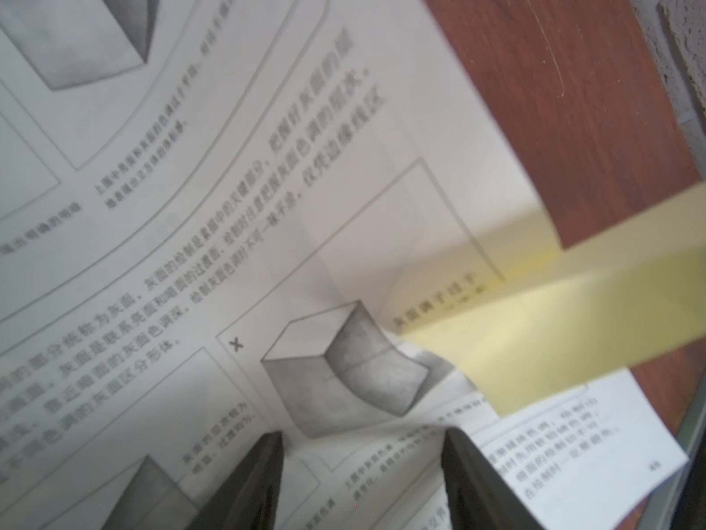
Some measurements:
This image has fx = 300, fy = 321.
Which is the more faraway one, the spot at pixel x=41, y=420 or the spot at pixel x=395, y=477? the spot at pixel x=395, y=477
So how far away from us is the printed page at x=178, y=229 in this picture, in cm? approx. 9.0 cm
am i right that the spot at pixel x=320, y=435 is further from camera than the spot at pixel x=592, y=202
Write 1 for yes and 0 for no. 0
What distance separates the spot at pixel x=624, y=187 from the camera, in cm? approx. 25.1 cm
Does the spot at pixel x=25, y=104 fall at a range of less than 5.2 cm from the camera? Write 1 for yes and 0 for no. 0
